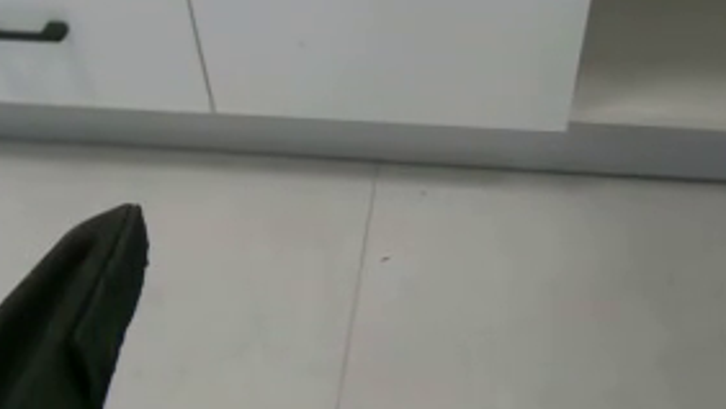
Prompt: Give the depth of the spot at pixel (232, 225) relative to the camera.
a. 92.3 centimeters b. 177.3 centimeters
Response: a

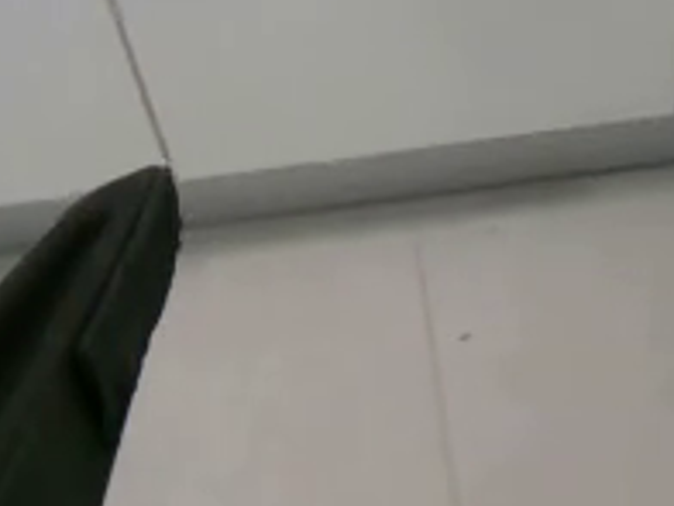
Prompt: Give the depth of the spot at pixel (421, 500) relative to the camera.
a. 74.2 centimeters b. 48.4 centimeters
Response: a

